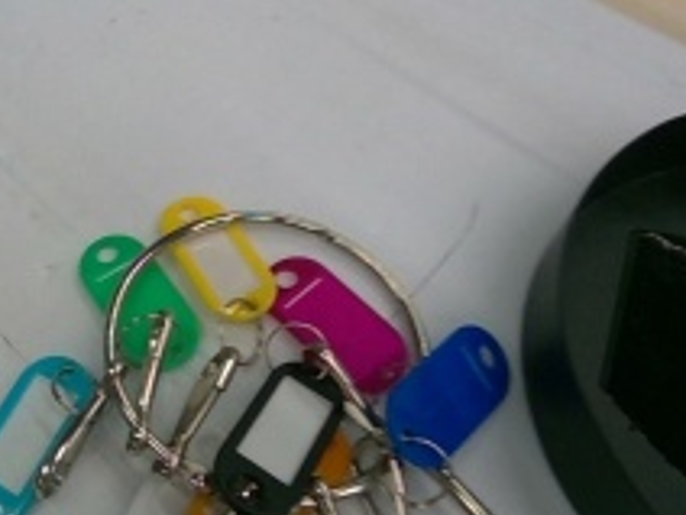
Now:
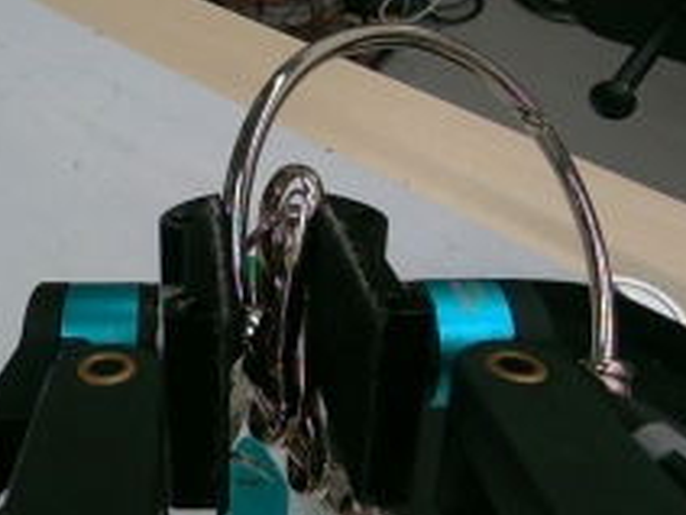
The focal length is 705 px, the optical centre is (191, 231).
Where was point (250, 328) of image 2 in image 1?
moved
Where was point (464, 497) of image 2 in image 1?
on the gripper
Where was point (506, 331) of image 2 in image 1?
on the gripper
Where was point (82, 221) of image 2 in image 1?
out of view
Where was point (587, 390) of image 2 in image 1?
on the gripper
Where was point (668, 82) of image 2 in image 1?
out of view
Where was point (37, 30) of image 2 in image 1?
out of view
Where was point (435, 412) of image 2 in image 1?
on the gripper
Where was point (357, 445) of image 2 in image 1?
on the gripper
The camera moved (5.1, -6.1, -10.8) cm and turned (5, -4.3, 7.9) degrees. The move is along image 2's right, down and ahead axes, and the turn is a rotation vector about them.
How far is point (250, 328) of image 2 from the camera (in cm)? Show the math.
Same point in image 1: it moved, so can't triangulate
Depth by eye: about 9.9 cm
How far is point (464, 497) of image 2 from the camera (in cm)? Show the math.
Same point in image 1: it moves with the camera, so can't triangulate
Depth by eye: about 7.0 cm
